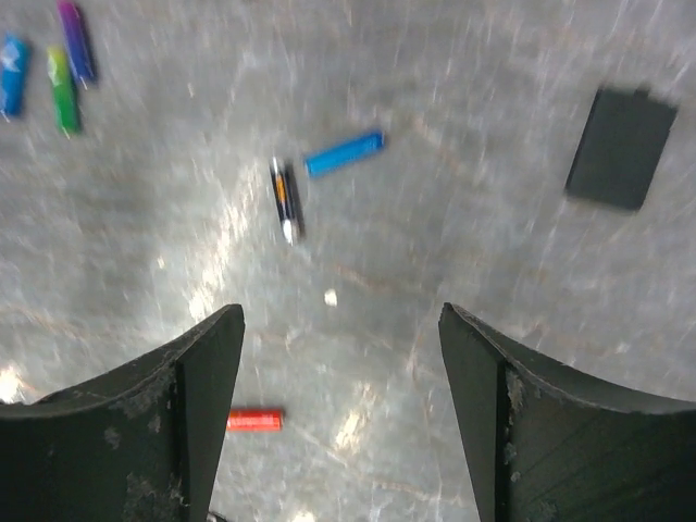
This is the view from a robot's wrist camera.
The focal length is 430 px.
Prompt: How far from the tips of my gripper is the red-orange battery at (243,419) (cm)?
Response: 12.5 cm

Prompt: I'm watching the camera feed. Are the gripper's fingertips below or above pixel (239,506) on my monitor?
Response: above

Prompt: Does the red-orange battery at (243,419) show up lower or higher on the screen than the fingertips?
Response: lower

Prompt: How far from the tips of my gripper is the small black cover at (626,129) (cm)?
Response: 17.5 cm

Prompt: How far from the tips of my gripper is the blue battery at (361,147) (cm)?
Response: 10.2 cm

